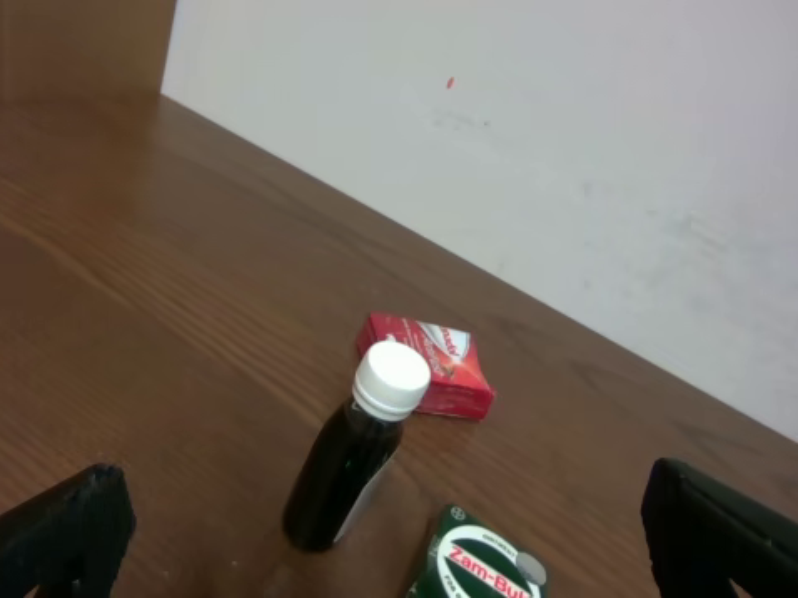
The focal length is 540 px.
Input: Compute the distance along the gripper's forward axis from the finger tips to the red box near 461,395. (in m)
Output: 0.237
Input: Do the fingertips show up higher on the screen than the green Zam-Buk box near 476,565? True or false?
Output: True
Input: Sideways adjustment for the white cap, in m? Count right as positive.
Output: 0.007
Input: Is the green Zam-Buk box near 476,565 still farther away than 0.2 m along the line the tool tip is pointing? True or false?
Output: False
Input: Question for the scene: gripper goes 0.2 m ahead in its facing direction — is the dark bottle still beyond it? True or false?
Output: False
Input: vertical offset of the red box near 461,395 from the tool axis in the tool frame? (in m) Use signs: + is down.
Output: 0.153
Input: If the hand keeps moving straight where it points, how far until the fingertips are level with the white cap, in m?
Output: 0.111
